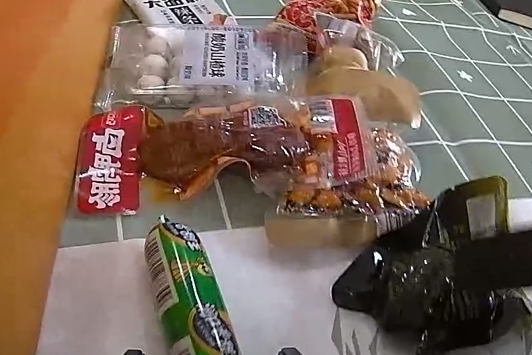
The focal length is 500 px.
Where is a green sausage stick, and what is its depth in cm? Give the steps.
Location: (199, 331)
Endpoints: (168, 345), (232, 324)
Span in pixels = √((232 − 168)² + (345 − 324)²) = 67 px
Physical span ≈ 2.2 cm
Depth = focal length × physical span / span in pixels = 500 × 2.2 / 67 = 16.4 cm
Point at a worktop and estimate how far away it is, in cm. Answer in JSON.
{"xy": [88, 304], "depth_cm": 19.0}
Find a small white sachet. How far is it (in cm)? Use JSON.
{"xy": [172, 4], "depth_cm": 32.5}
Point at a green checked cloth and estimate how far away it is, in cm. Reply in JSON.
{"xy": [512, 88], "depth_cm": 32.9}
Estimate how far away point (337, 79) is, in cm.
25.2
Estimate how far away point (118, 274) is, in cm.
19.9
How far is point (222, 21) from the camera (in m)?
0.31
